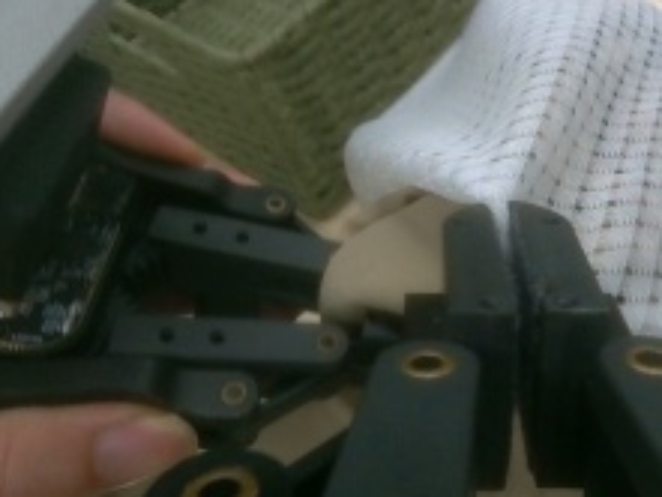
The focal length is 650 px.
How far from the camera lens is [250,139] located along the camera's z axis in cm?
37.0

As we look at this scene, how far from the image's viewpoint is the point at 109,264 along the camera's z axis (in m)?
0.148

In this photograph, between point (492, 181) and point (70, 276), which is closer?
point (492, 181)

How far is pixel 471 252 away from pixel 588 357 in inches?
0.90

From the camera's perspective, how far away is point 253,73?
0.303m

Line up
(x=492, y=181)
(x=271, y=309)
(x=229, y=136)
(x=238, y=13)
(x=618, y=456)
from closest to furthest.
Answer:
1. (x=618, y=456)
2. (x=492, y=181)
3. (x=271, y=309)
4. (x=229, y=136)
5. (x=238, y=13)

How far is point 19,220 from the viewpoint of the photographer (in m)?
0.115

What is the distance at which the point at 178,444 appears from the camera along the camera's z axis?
13.5 centimetres

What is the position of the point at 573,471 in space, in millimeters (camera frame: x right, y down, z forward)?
(29, 27, 76)

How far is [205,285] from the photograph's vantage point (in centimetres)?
16.6

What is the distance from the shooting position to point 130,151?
16.7 cm

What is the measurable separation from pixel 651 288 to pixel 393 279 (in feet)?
0.175

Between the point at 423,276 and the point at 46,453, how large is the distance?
0.252 feet

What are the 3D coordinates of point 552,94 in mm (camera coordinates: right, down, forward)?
(48, -34, 135)

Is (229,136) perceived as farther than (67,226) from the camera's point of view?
Yes

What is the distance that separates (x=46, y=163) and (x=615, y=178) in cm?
10.6

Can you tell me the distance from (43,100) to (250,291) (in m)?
0.064

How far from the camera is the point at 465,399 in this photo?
2.49 inches

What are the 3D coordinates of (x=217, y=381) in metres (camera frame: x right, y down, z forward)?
(-0.022, 0.027, 0.140)

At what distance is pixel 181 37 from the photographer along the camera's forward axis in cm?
32.3

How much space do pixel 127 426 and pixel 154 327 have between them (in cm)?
2.1

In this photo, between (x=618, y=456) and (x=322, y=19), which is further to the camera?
(x=322, y=19)

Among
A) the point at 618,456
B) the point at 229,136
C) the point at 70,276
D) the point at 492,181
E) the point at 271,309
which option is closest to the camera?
the point at 618,456
